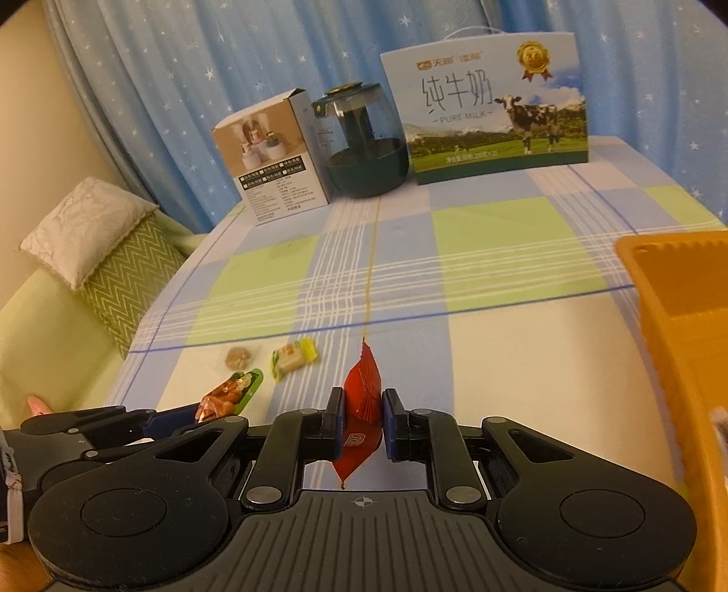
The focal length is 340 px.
<question>Tell me how far into the scene the green zigzag cushion seen at (118, 268) sits, measured from the camera.</question>
<answer>91.2 cm</answer>
<question>What depth would a depth sensor at the camera report for pixel (131, 165)?</question>
<answer>107.7 cm</answer>
<question>For the log: distance between pixel (131, 165) and pixel (514, 329)?</question>
<answer>150.4 cm</answer>
<question>Estimate how far from the lens pixel (360, 97) is.</question>
<answer>39.8 cm</answer>
<question>Which is the closer of the two, pixel (239, 158) or the red snack packet seen at (361, 396)?</question>
<answer>the red snack packet seen at (361, 396)</answer>
<question>I'd like to know the distance between pixel (360, 306) and the green zigzag cushion seen at (118, 268).</question>
<answer>101.4 cm</answer>
<question>Please report the distance between the lens and pixel (422, 377).</question>
<answer>24.5 cm</answer>
<question>Nearer to camera: pixel (187, 109), or pixel (360, 306)?</question>
<answer>pixel (360, 306)</answer>
